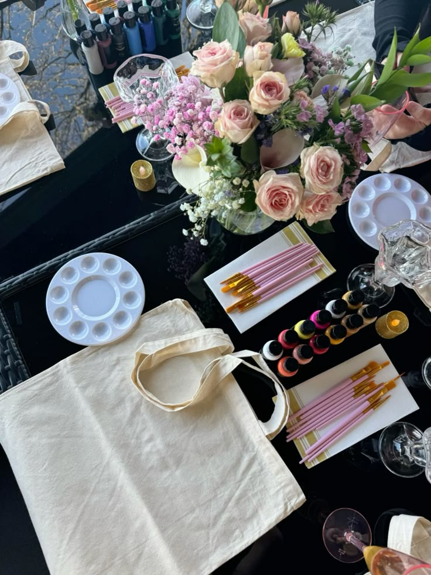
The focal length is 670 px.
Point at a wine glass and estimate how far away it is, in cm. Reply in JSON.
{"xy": [159, 89], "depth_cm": 117.4}
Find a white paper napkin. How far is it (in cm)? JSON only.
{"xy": [257, 257], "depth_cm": 112.3}
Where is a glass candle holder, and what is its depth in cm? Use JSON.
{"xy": [392, 325], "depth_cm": 110.4}
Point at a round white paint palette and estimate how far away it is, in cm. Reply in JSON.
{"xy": [95, 298], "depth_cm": 108.7}
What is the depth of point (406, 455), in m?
1.035
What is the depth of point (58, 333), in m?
1.070
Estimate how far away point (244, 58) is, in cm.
88.0
